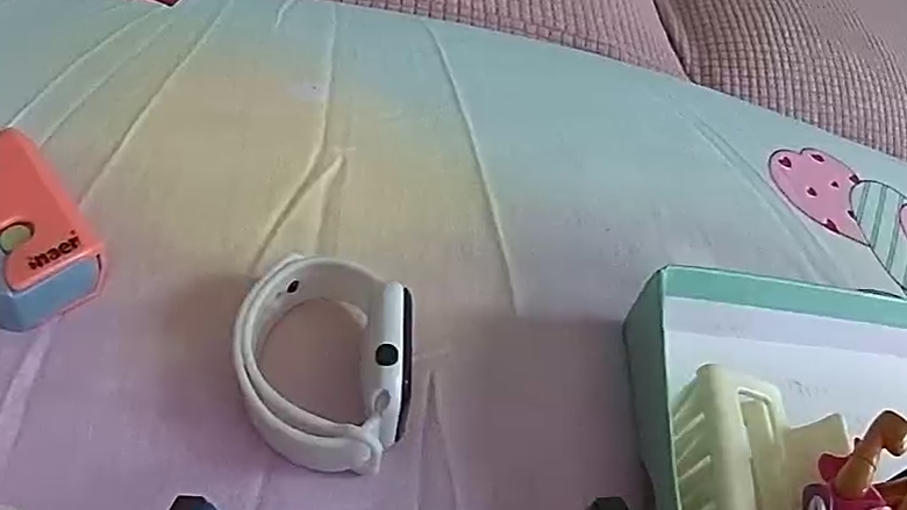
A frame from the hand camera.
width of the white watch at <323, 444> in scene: 4.7 centimetres.
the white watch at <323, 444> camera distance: 17.2 centimetres.
